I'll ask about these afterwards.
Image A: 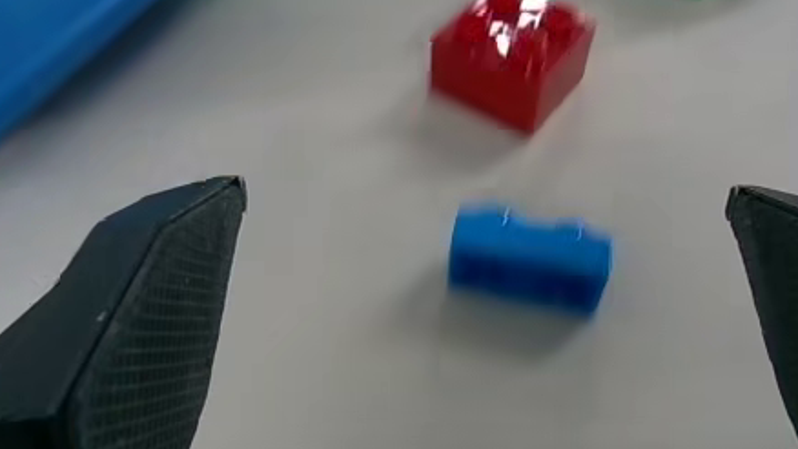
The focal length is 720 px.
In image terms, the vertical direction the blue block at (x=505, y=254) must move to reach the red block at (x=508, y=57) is up.
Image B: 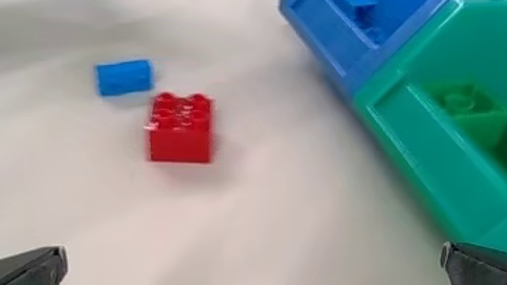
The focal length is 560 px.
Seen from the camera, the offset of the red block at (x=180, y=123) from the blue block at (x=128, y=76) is 33 mm right, 33 mm down and 43 mm back.
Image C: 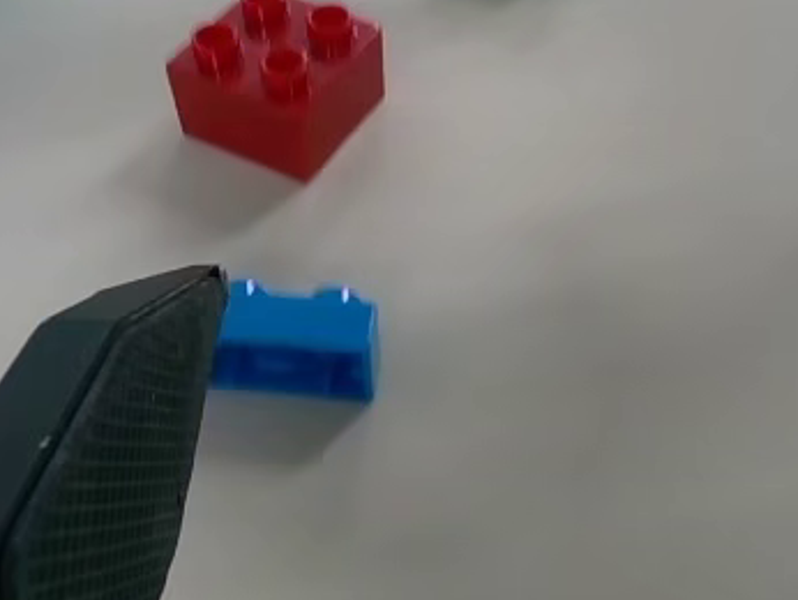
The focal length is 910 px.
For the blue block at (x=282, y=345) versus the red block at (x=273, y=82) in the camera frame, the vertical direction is down.
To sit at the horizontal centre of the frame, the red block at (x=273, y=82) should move right.
